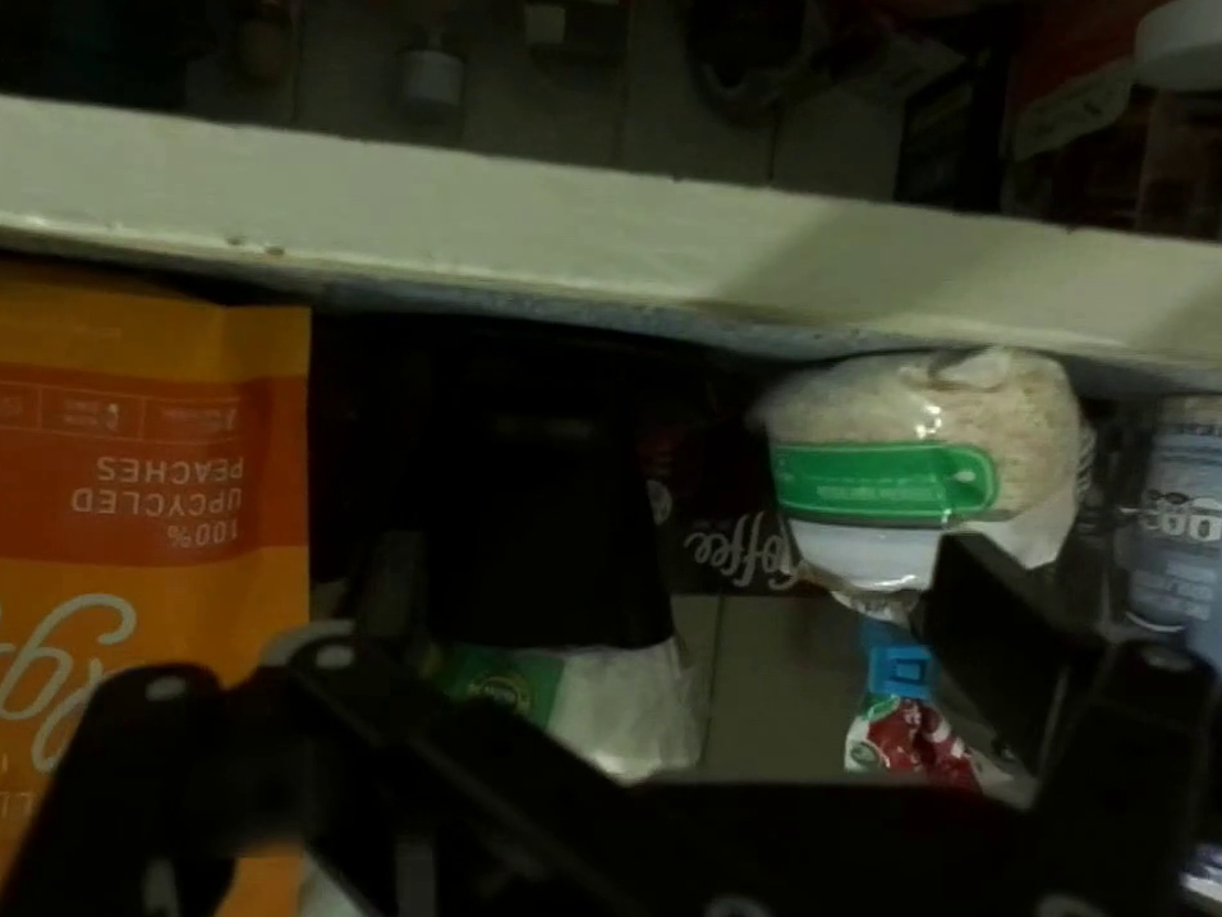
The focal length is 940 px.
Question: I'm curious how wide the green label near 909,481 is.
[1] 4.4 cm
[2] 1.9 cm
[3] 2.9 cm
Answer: [2]

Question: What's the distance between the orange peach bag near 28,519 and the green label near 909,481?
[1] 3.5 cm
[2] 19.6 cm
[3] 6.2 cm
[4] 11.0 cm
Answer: [2]

